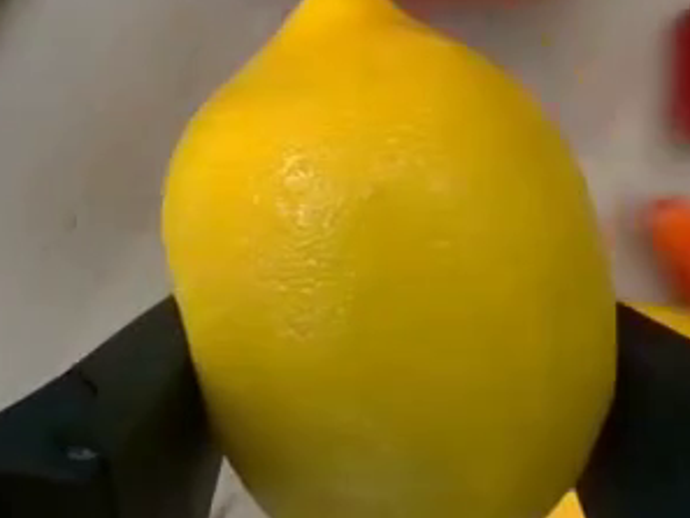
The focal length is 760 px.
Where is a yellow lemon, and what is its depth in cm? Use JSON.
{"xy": [389, 282], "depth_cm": 7.2}
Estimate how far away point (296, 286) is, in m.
0.073
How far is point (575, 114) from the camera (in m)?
0.189
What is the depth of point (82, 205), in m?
0.164
